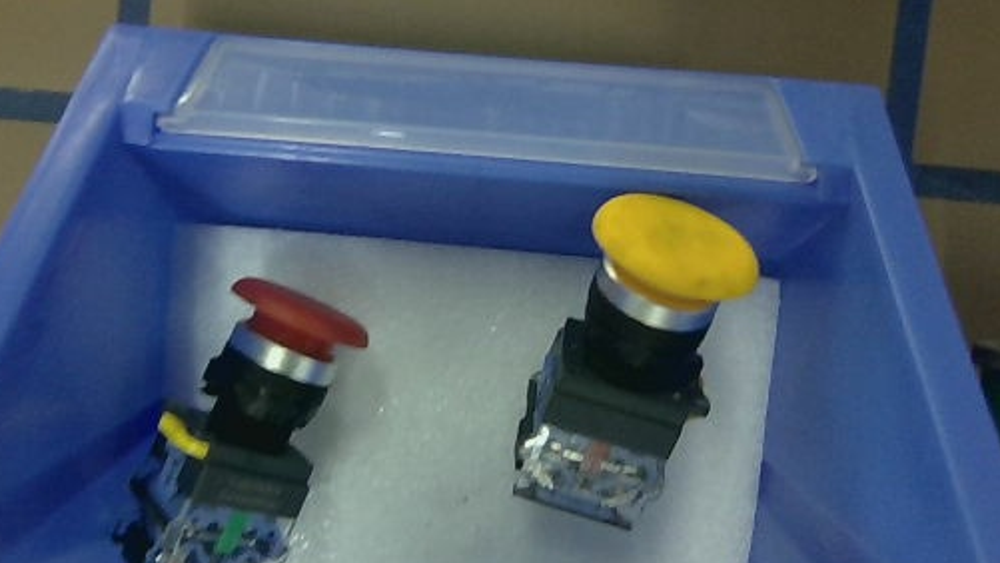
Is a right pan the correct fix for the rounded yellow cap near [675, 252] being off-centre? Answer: Yes.
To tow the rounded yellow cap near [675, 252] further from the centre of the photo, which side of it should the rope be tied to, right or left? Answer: Right.
